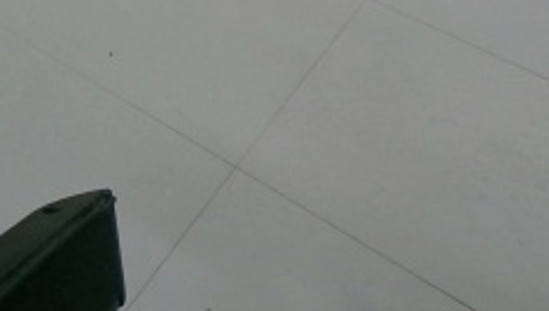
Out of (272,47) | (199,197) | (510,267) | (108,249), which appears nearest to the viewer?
(108,249)

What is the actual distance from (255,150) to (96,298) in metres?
0.114

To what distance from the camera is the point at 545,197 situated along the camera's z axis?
0.555 ft

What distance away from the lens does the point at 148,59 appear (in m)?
0.217

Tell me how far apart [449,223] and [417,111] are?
0.046 m

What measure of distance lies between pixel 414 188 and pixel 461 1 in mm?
88

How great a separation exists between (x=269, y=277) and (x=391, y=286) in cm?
4.1

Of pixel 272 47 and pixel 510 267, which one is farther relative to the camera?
pixel 272 47

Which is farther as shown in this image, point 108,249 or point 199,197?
point 199,197

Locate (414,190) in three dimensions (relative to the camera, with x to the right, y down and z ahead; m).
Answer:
(0.050, 0.013, 0.177)

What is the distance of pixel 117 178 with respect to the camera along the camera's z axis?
19.5cm

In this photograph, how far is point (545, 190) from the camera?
170 mm

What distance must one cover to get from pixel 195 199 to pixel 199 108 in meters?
0.038

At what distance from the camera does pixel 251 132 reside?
0.196 m

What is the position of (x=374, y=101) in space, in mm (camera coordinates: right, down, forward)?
(39, -21, 195)

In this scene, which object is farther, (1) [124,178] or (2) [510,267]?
(1) [124,178]

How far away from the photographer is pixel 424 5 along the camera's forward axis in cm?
21.2

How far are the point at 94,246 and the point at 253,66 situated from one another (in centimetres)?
13.7

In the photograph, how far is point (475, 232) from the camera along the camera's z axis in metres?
0.168

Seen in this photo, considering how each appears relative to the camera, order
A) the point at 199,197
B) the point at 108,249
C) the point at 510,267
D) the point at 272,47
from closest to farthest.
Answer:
the point at 108,249
the point at 510,267
the point at 199,197
the point at 272,47

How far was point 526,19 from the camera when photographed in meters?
0.202

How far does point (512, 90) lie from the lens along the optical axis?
18.9cm

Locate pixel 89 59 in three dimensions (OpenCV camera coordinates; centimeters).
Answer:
(-7.6, -3.9, 22.1)
